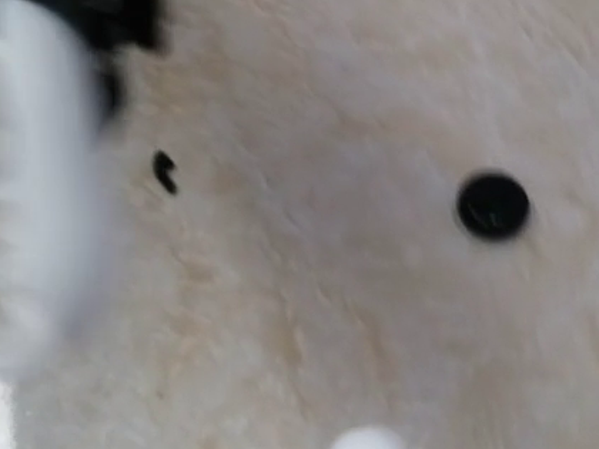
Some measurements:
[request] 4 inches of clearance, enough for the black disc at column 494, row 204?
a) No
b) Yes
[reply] b) Yes
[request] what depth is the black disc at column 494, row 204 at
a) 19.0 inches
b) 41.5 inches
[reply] a) 19.0 inches
